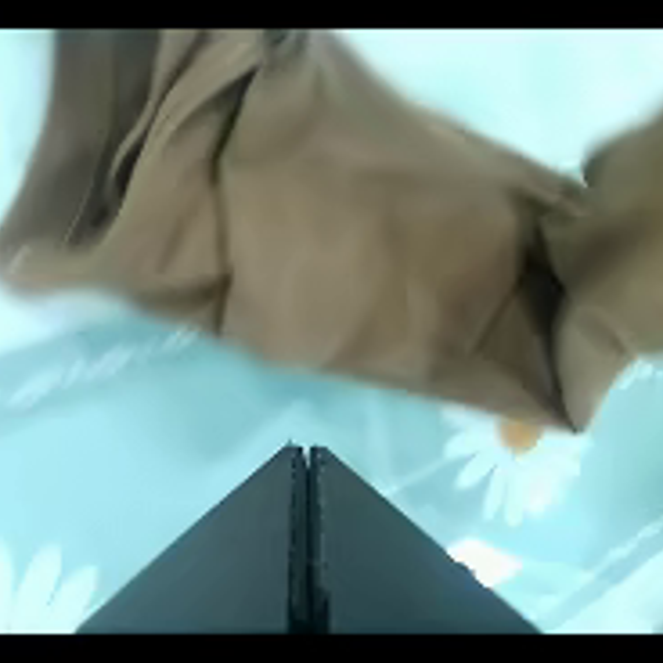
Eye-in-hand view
<question>which is deeper point (560, 142) or point (232, 401)
1. point (560, 142) 2. point (232, 401)</question>
<answer>1. point (560, 142)</answer>
<question>which is deeper point (362, 416) or point (556, 127)
1. point (362, 416) 2. point (556, 127)</question>
<answer>2. point (556, 127)</answer>
<question>What depth would a depth sensor at the camera report for point (286, 372)?
1. 411 mm 2. 635 mm 3. 267 mm 4. 173 mm</question>
<answer>1. 411 mm</answer>
<question>Tell me the distance between the camera and point (109, 297).
1. 365 mm 2. 688 mm</question>
<answer>1. 365 mm</answer>
<question>distance from camera to point (109, 527)?
1. 944 mm 2. 584 mm 3. 361 mm</question>
<answer>3. 361 mm</answer>
<question>Please estimate how far point (556, 127) lies from point (362, 416).
1. 910 mm 2. 108 mm 3. 447 mm 4. 220 mm</question>
<answer>4. 220 mm</answer>
